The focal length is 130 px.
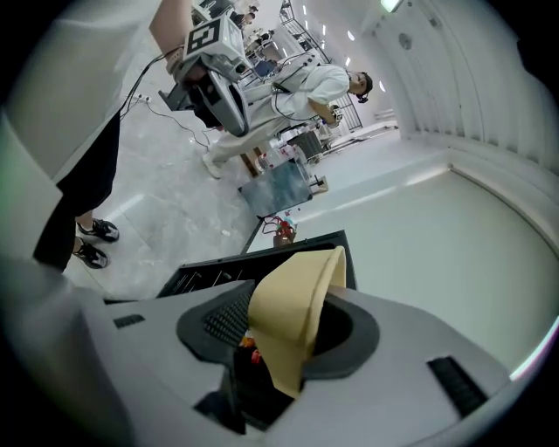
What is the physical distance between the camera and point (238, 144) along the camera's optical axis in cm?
107.4

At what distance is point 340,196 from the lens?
1.365 meters

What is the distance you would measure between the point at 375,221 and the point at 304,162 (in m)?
1.673

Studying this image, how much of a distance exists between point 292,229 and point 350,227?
1.807 ft

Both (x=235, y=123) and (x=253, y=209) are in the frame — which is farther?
(x=253, y=209)

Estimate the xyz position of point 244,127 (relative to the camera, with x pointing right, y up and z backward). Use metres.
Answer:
(-0.053, 0.141, -0.171)

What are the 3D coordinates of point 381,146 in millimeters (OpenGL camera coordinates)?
(1794, 1305, -1796)

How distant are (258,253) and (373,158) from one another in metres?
2.055

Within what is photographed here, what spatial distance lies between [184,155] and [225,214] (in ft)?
2.396

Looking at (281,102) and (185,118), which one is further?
(185,118)

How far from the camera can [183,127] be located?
1071mm

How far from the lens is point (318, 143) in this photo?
7.539ft

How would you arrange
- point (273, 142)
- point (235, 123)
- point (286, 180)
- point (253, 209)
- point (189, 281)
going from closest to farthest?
1. point (235, 123)
2. point (189, 281)
3. point (286, 180)
4. point (253, 209)
5. point (273, 142)

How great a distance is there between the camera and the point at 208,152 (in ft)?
3.985

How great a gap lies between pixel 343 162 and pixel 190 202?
228.3 centimetres

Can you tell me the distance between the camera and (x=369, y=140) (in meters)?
2.488

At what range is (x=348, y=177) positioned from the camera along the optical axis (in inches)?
57.15

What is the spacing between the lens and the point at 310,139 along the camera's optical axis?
7.435 ft

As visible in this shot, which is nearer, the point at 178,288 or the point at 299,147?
the point at 178,288

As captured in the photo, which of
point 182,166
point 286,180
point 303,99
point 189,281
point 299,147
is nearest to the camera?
point 189,281

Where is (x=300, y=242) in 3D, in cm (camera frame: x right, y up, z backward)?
(6.3, -6.6, -39.2)

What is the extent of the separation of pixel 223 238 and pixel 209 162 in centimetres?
81.6

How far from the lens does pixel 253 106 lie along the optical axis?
0.930m
